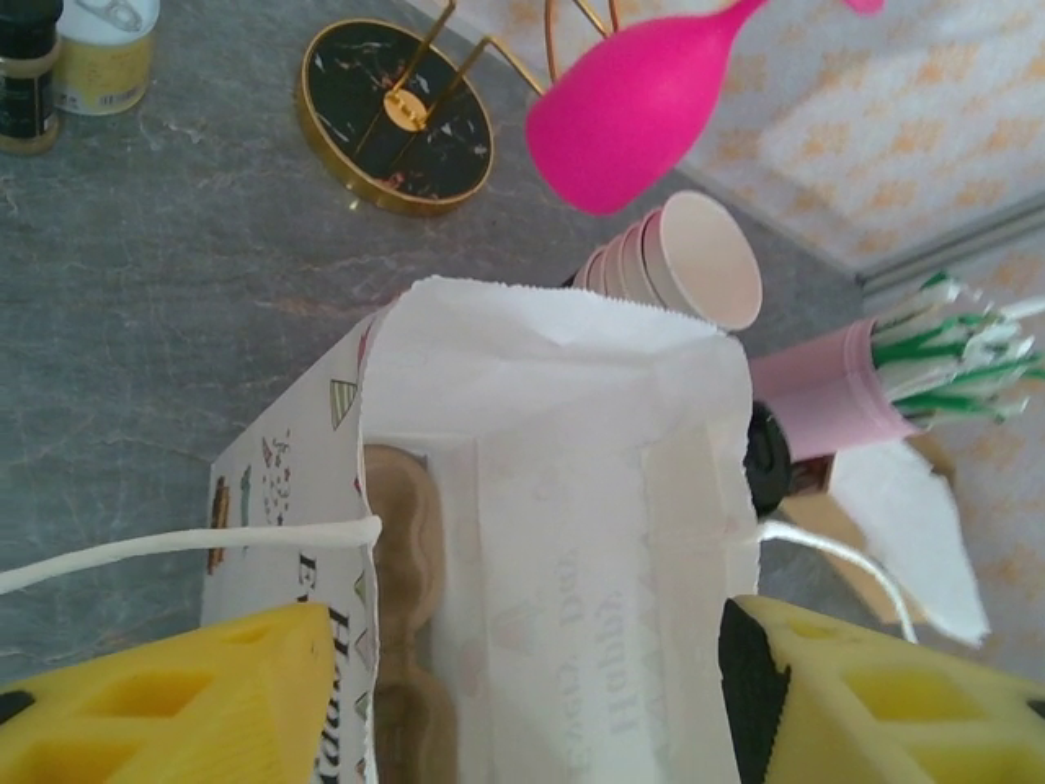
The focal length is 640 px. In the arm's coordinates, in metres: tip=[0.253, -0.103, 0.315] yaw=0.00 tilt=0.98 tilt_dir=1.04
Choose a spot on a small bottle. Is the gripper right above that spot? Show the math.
Small bottle: at (30, 44)
Spot straight below the gripper: (379, 629)
Error right in the picture ≈ -0.109 m
Error up in the picture ≈ 0.244 m
Picture right, in the arm's axes = (cos(yaw), sin(yaw)) = (cos(0.00), sin(0.00)) = (1.000, 0.000)
Picture up, in the arm's axes = (-sin(yaw), cos(yaw)) = (0.000, 1.000)
Move = error right × picture right + error up × picture up = -0.109 × (1.000, 0.000) + 0.244 × (0.000, 1.000) = (-0.109, 0.244) m
Goal = tip + move = (0.253, -0.103) + (-0.109, 0.244) = (0.144, 0.141) m
Length of the move = √((-0.109)² + 0.244²) = 0.267 m
Lined up (within 0.02 m)? 0.267 ≥ 0.02, so no
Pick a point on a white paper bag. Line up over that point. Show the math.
White paper bag: at (575, 420)
Spot straight below the gripper: (379, 629)
Error right in the picture ≈ 0.110 m
Error up in the picture ≈ 0.081 m
Picture right, in the arm's axes = (cos(yaw), sin(yaw)) = (cos(0.00), sin(0.00)) = (1.000, 0.000)
Picture up, in the arm's axes = (-sin(yaw), cos(yaw)) = (0.000, 1.000)
Move = error right × picture right + error up × picture up = 0.110 × (1.000, 0.000) + 0.081 × (0.000, 1.000) = (0.110, 0.081) m
Goal = tip + move = (0.253, -0.103) + (0.110, 0.081) = (0.363, -0.022) m
Length of the move = √(0.110² + 0.081²) = 0.137 m
Lined up to begin with (within 0.02 m)? 0.137 ≥ 0.02, so no
